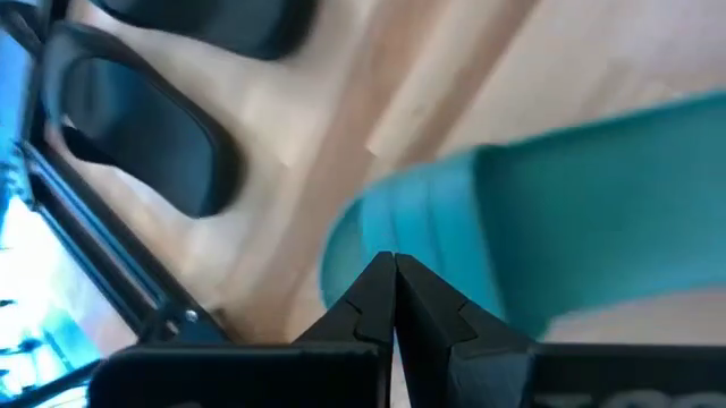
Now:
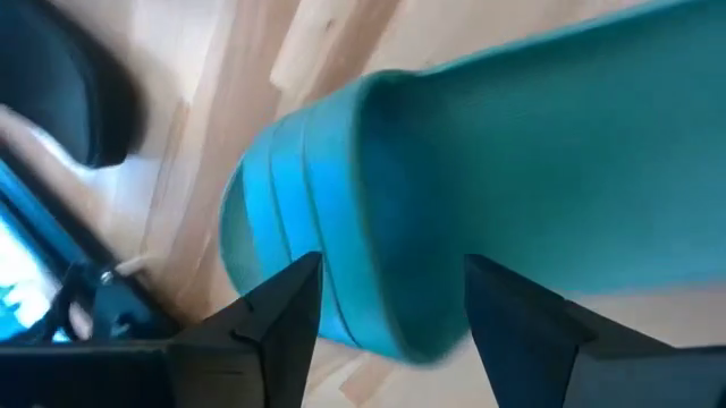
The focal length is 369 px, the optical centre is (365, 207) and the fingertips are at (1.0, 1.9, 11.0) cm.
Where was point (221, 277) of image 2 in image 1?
[310, 307]
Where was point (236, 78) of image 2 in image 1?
[335, 146]
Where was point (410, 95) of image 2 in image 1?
[499, 161]
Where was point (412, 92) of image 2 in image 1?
[501, 158]
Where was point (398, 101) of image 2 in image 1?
[493, 164]
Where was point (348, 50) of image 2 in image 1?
[432, 127]
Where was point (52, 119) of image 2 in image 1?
[162, 177]
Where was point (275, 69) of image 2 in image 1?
[370, 140]
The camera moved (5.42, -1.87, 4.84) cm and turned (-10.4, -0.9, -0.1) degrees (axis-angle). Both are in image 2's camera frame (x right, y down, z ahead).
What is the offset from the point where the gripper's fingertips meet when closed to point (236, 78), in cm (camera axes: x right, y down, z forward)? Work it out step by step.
In image 1: (335, 146)
Lens distortion: small
With the camera's turn undone = (335, 146) rotated by (10.4, 0.9, 0.1) degrees = (340, 74)
Disparity in x = 340 − 236 = 104 px
Pixels from centre = 340 − 365 = -25 px
Depth = (focal length × move right − pixels from centre × move ahead) ÷ disparity = (369 × 5.42 − (-25) × 4.84) ÷ 104 = (1999.98 − (-121)) ÷ 104 = 2120.98 ÷ 104 = 20.4 cm
Right of the camera = (x − centre x) × depth ÷ focal length = (236 − 365) × 20.4 ÷ 369 = -7.1 cm
Down from the camera = (y − centre y) × depth ÷ focal length = (78 − 207) × 20.4 ÷ 369 = -7.1 cm
From the fingertips = (right, down, depth) − fingertips = (-7.1, -7.1, 20.4) − (1.0, 1.9, 11.0) = (-8.1, -9.0, 9.4) cm
Would closing now pinch that exact spot? no
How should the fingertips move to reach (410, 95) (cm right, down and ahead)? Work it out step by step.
In image 1: (499, 161)
Lens distortion: small
With the camera's turn undone = (499, 161) rotated by (10.4, 0.9, 0.1) degrees = (511, 90)
Disparity in x = 511 − 410 = 101 px
Pixels from centre = 511 − 365 = 146 px
Depth = (focal length × move right − pixels from centre × move ahead) ÷ disparity = (369 × 5.42 − 146 × 4.84) ÷ 101 = (1999.98 − 706.64) ÷ 101 = 1293.34 ÷ 101 = 12.8 cm
Right of the camera = (x − centre x) × depth ÷ focal length = (410 − 365) × 12.8 ÷ 369 = 1.6 cm
Down from the camera = (y − centre y) × depth ÷ focal length = (95 − 207) × 12.8 ÷ 369 = -3.9 cm
From the fingertips = (right, down, depth) − fingertips = (1.6, -3.9, 12.8) − (1.0, 1.9, 11.0) = (0.6, -5.8, 1.8) cm
Would closing now pinch that exact spot? no
